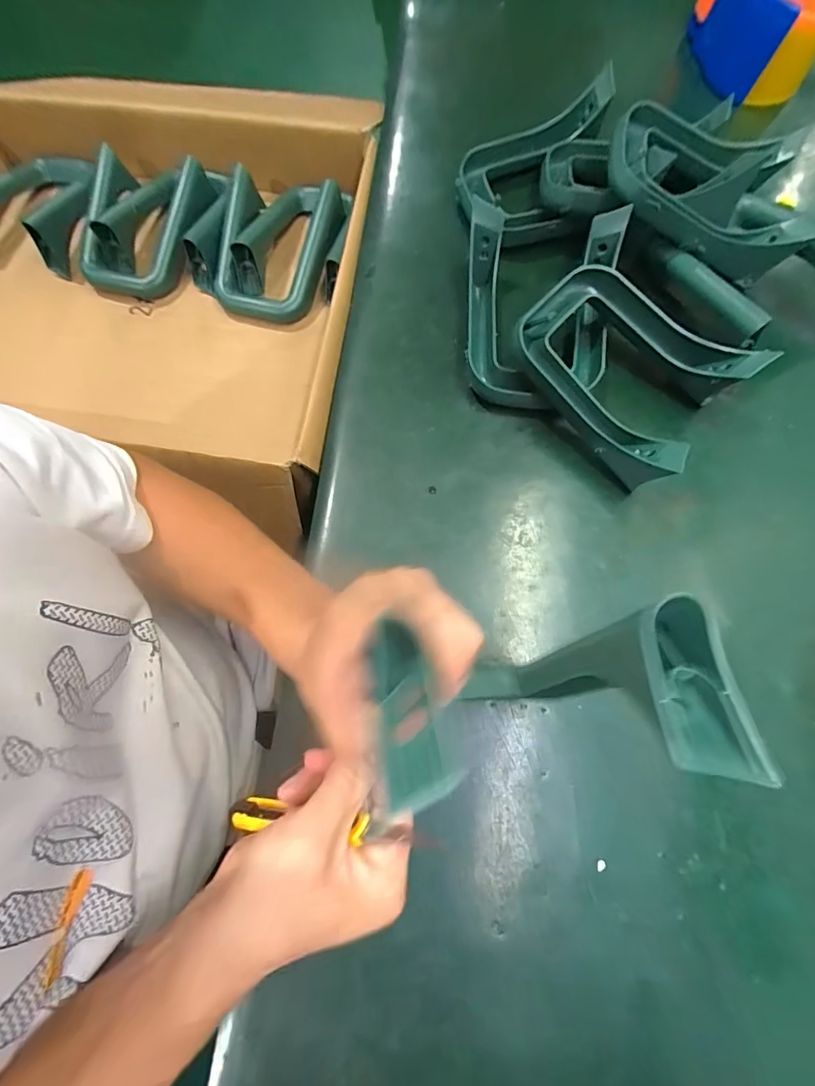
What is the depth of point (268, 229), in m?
0.447
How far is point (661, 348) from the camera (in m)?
0.330
